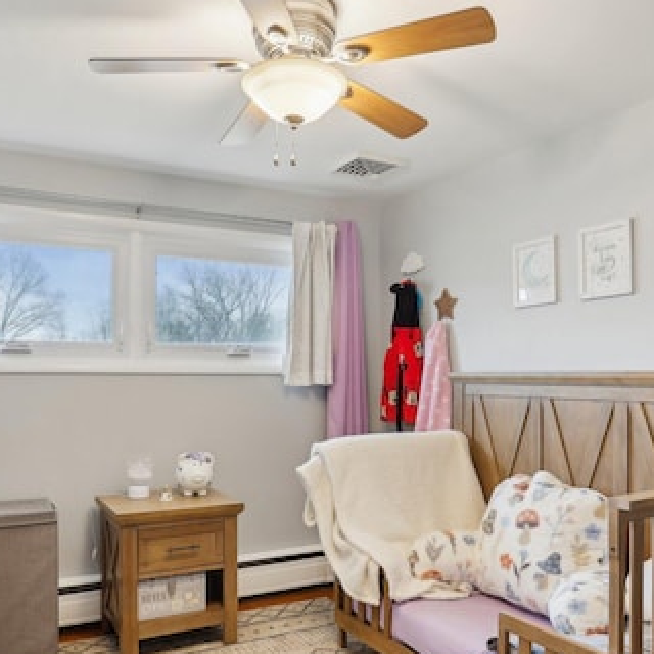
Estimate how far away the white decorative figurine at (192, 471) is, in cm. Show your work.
Endpoints: (195, 451), (195, 496)
Actual size: about 21.5 cm
Apparent size = 496 - 451 = 45 px
Focal length: about 680 px
Distance = focal length * actual size / apparent size = 680 * 21.5 / 45 = 324.9 cm
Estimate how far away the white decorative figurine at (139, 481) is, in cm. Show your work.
Endpoints: (139, 458), (139, 499)
Actual size: about 19.6 cm
Apparent size = 499 - 458 = 41 px
Distance = focal length * actual size / apparent size = 680 * 19.6 / 41 = 325.1 cm
